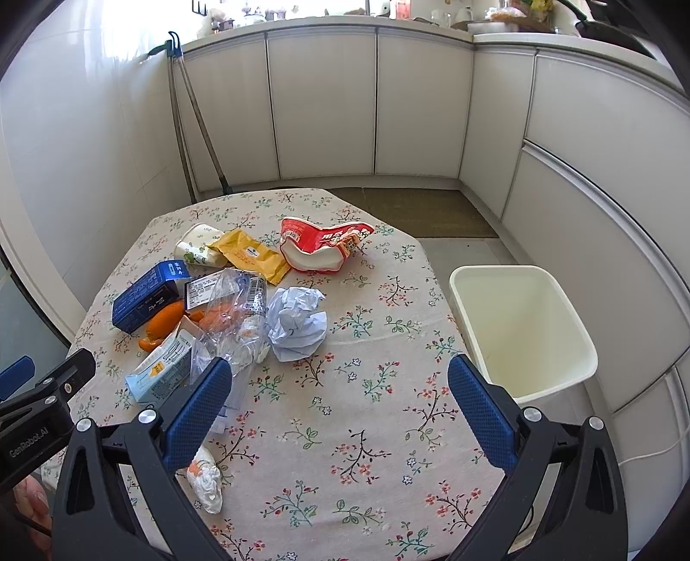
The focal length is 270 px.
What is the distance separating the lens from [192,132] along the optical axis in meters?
0.848

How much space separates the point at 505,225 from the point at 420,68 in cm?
68.3

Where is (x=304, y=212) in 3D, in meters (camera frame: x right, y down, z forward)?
(-0.069, -0.142, 0.503)

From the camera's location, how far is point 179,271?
13.30 inches

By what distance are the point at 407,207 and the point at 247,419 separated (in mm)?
993

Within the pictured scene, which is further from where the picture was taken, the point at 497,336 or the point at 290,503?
the point at 497,336

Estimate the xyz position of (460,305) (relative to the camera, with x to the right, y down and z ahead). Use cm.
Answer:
(16.0, 2.7, 32.8)

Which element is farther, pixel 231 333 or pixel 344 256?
pixel 344 256

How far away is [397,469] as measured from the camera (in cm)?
19.9

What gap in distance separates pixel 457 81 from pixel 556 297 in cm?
94.5

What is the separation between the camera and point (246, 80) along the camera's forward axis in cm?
74.1

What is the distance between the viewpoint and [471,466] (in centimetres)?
19.0

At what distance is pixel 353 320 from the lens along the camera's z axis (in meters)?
0.323

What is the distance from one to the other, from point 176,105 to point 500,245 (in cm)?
128.0

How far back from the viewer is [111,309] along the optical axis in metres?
0.334

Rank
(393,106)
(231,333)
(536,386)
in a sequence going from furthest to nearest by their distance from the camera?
(393,106) → (536,386) → (231,333)

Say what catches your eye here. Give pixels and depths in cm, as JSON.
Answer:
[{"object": "red noodle cup", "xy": [324, 248], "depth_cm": 34.2}, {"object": "brown mat", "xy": [414, 212], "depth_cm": 101.2}, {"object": "crumpled white paper ball", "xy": [296, 326], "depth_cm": 24.9}, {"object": "yellow wrapper", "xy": [250, 255], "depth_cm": 39.7}, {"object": "cream bin", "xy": [522, 332], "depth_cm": 43.8}]

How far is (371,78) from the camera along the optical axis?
776 mm
